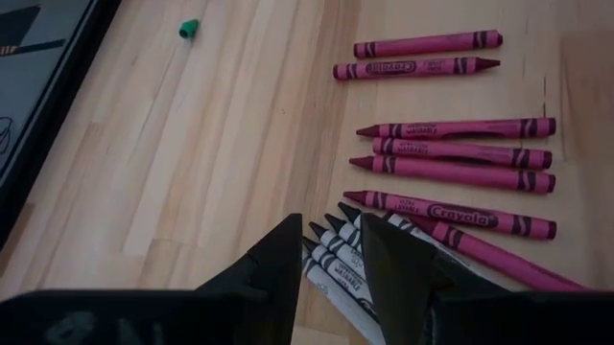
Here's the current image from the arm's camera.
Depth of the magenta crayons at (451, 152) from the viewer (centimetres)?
15.3
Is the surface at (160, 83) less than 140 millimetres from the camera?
no
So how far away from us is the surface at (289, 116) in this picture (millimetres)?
201
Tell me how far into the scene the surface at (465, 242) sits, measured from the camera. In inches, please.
5.3
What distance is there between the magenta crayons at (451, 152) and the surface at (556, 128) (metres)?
0.049
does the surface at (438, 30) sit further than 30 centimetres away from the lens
no
